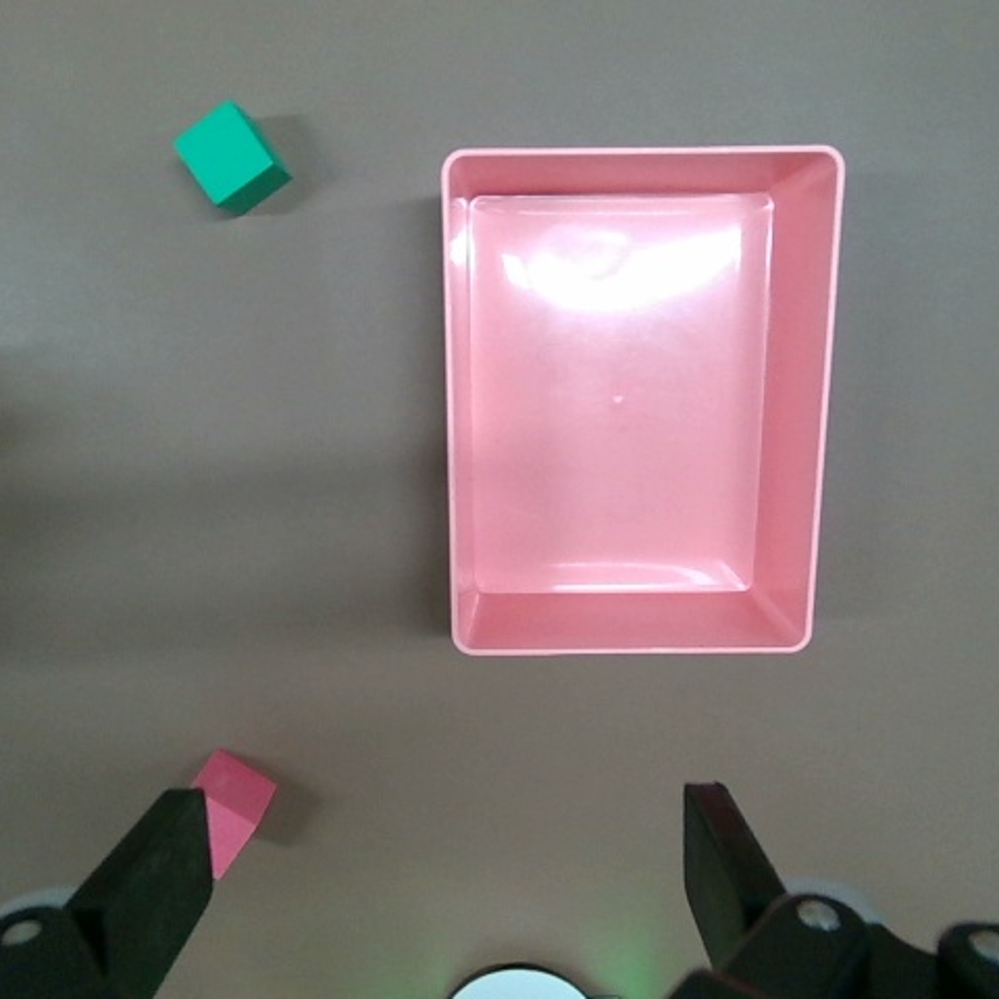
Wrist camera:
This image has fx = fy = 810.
Along the gripper's pointing direction, how far is the fingertip plane from the pink bin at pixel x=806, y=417? Tell me briefly. About 377 mm, forward only.
The pink bin is on the left or the right of the end effector? Tell me briefly. Going by the photo, right.
